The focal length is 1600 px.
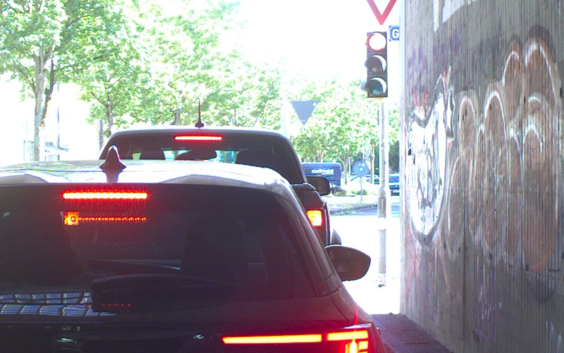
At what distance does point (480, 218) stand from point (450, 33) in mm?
2189

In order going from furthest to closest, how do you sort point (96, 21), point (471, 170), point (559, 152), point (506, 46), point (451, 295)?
point (96, 21)
point (451, 295)
point (471, 170)
point (506, 46)
point (559, 152)

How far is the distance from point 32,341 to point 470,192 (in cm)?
826

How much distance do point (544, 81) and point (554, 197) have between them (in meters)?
0.72

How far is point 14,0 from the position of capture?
2123 inches

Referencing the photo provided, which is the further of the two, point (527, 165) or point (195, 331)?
point (527, 165)

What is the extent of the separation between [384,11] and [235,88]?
2320 inches

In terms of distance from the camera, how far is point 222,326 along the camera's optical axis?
4.43 m

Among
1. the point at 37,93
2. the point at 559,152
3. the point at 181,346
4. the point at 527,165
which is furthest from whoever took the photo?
the point at 37,93

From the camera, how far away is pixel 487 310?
11509 mm

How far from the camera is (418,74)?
51.3 ft

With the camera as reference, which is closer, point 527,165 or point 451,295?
point 527,165

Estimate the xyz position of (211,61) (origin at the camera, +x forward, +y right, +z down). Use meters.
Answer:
(77.22, -3.42, -5.51)

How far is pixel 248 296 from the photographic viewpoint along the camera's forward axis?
449 cm

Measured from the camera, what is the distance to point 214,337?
429 cm

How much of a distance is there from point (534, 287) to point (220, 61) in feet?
224

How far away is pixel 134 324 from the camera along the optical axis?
14.4ft

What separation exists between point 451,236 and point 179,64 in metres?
52.7

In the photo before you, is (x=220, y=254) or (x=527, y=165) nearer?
(x=220, y=254)

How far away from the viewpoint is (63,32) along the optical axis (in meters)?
53.5

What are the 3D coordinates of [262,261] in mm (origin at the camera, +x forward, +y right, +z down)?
(4586, -56, 242)

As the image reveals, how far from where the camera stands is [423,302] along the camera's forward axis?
15.2 m

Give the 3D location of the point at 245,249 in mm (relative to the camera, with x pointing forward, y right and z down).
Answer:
(4754, -109, 214)
